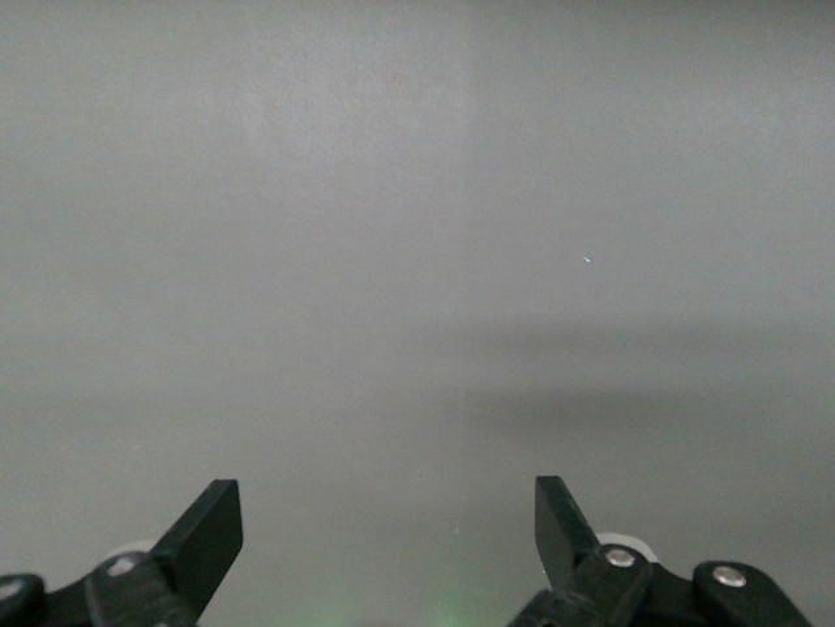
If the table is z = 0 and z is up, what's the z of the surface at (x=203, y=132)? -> It's 0.000 m up.
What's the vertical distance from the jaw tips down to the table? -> The drop is 0.377 m.
